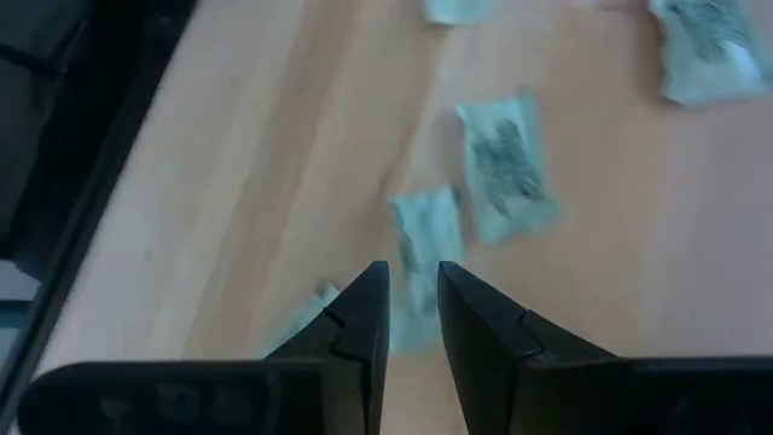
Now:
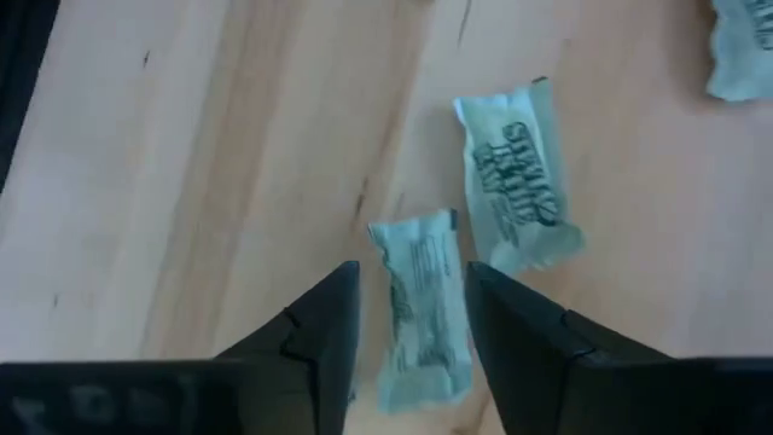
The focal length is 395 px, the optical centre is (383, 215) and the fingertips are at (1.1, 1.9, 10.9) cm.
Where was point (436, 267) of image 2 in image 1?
[440, 231]
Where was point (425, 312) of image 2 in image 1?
[430, 267]
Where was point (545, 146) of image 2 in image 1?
[529, 139]
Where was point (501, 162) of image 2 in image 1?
[495, 151]
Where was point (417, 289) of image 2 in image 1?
[423, 247]
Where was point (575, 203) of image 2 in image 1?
[553, 183]
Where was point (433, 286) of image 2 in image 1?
[435, 246]
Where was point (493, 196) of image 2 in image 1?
[487, 176]
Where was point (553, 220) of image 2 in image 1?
[536, 195]
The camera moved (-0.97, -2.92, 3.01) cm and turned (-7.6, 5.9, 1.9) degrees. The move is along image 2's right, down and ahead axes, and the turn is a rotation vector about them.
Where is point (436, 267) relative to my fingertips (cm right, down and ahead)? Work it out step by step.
Same point in image 1: (440, 231)
Lens distortion: small
Without the rotation = (440, 231) rotated by (7.6, -5.9, -1.9) degrees = (399, 177)
Parallax in y = 177 - 267 = -90 px
Pixels from centre = 177 - 215 = -38 px
Depth = (focal length · move down - pixels from centre · move ahead) / parallax = (395 · (-2.92) - (-38) · 3.01) / (-90) = (-1153.4 - (-114.38)) / (-90) = -1039.02 / (-90) = 11.5 cm
Right of the camera = (x - centre x) · depth / focal length = (436 - 383) · 11.5 / 395 = 1.5 cm
Down from the camera = (y - centre y) · depth / focal length = (267 - 215) · 11.5 / 395 = 1.5 cm
Offset = (right, down, depth) - fingertips = (1.5, 1.5, 11.5) - (1.1, 1.9, 10.9) = (0.4, -0.4, 0.6) cm
Between the fingers? maybe
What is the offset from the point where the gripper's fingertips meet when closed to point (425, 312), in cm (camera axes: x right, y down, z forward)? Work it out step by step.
Same point in image 1: (430, 267)
Lens distortion: small
Without the rotation = (430, 267) rotated by (7.6, -5.9, -1.9) degrees = (390, 213)
Parallax in y = 213 - 312 = -99 px
Pixels from centre = 213 - 215 = -2 px
Depth = (focal length · move down - pixels from centre · move ahead) / parallax = (395 · (-2.92) - (-2) · 3.01) / (-99) = (-1153.4 - (-6.02)) / (-99) = -1147.38 / (-99) = 11.6 cm
Right of the camera = (x - centre x) · depth / focal length = (425 - 383) · 11.6 / 395 = 1.2 cm
Down from the camera = (y - centre y) · depth / focal length = (312 - 215) · 11.6 / 395 = 2.8 cm
Offset = (right, down, depth) - fingertips = (1.2, 2.8, 11.6) - (1.1, 1.9, 10.9) = (0.1, 0.9, 0.7) cm
Between the fingers? maybe
